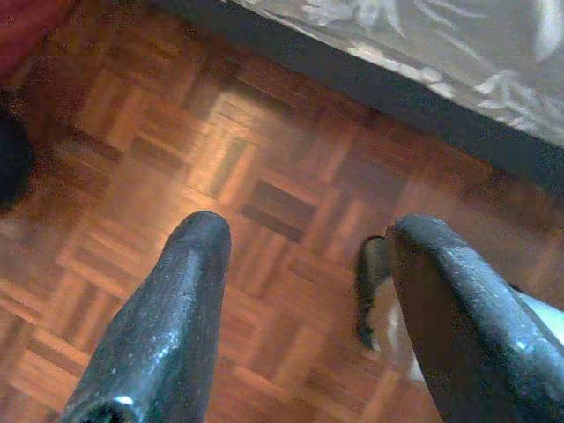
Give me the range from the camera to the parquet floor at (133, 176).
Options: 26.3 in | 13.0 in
26.3 in
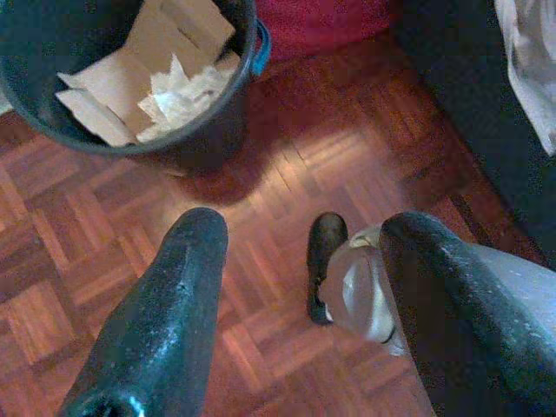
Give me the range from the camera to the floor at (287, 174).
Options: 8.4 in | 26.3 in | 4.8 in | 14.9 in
26.3 in
